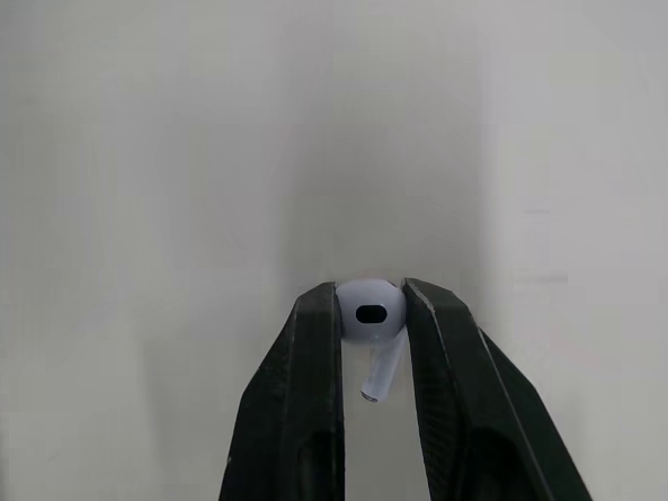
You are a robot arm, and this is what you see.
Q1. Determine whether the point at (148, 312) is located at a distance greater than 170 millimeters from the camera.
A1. no

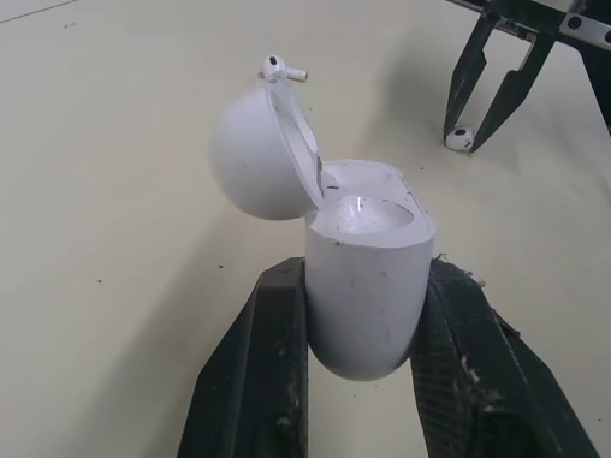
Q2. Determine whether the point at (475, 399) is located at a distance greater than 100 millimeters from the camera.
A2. no

